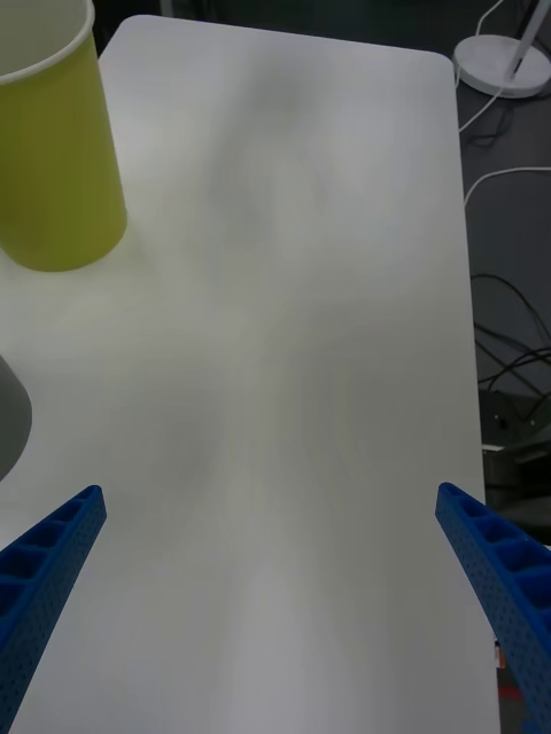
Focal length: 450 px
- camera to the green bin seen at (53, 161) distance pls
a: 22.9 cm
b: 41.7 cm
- b
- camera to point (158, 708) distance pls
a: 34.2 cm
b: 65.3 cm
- a
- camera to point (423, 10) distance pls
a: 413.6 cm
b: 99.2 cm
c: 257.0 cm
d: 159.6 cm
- c
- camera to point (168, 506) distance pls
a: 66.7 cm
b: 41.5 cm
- b
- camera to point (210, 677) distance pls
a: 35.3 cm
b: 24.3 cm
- a
